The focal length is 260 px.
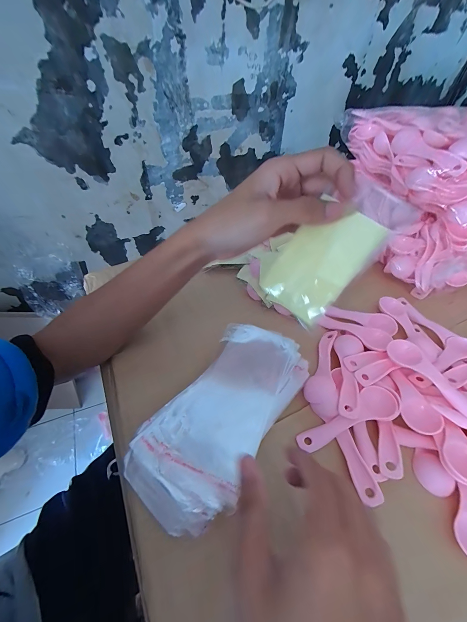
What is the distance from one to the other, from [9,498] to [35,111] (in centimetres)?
113.4

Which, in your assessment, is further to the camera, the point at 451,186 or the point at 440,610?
the point at 451,186

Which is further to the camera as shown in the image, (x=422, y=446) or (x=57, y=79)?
(x=57, y=79)

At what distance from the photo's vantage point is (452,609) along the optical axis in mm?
199

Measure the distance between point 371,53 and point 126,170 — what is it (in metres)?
0.82

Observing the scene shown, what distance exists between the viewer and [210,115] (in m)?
0.74

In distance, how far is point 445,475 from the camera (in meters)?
0.24

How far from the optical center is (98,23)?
515 millimetres

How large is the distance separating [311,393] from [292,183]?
0.704 ft

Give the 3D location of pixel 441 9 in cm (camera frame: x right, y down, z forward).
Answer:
(61.1, -88.5, 74.8)

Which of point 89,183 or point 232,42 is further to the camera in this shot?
point 89,183

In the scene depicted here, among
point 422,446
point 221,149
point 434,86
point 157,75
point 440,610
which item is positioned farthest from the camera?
point 434,86

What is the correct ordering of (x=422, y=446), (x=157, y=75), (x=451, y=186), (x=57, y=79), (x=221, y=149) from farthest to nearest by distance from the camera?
1. (x=221, y=149)
2. (x=157, y=75)
3. (x=57, y=79)
4. (x=451, y=186)
5. (x=422, y=446)

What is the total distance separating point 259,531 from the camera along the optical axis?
15.3cm

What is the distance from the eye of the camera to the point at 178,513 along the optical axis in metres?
0.22

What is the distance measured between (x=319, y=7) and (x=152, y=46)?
43.5cm

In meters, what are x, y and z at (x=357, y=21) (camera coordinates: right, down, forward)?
(0.340, -0.794, 0.698)

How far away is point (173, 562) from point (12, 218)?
2.990 feet

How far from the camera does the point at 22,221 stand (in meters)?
0.75

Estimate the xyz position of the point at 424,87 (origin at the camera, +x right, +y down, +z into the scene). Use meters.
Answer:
(0.687, -0.806, 0.917)

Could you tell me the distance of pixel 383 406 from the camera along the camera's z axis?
0.875 feet

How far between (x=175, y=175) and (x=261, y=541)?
910 millimetres

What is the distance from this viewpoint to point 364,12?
0.69 metres
